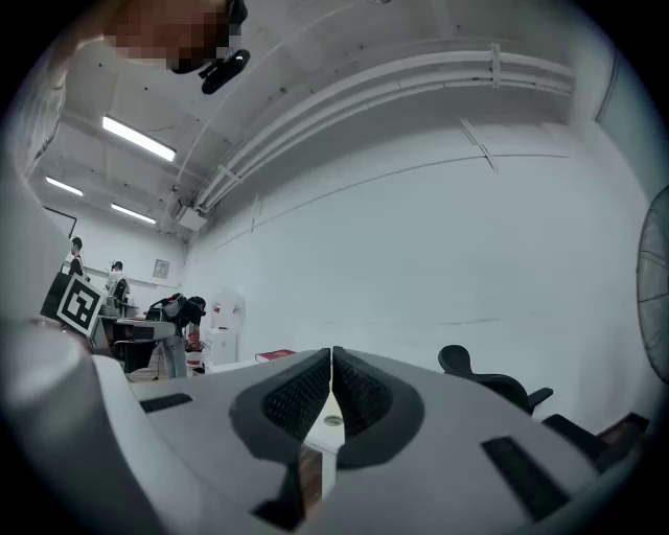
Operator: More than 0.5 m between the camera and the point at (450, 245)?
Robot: yes
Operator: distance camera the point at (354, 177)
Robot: 1.251 m
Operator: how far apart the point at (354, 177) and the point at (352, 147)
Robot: 0.450 m
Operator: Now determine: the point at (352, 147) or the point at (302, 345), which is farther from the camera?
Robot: the point at (352, 147)
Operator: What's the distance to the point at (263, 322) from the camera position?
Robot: 1.342 m
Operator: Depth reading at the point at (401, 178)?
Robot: 1.037 m
